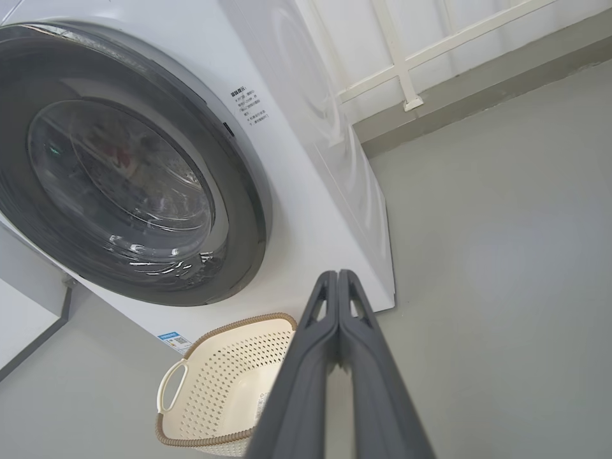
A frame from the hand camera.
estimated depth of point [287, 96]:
418 mm
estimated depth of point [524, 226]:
603 mm
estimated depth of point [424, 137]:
1110 mm
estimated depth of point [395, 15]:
1002 mm
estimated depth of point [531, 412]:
387 mm
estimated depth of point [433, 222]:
754 mm
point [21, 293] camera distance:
1536 mm
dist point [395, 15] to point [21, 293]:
1999 mm
